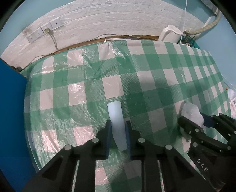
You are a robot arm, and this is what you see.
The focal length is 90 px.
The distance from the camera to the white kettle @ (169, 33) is 42.0 cm.
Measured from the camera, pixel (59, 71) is 13.1 cm away.
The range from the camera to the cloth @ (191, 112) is 10.9 cm.
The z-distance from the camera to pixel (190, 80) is 15.8 cm.
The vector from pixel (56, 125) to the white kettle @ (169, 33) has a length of 73.6 cm.
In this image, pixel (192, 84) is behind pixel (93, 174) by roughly 11.4 cm.
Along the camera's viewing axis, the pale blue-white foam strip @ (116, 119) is 11.8 cm out.
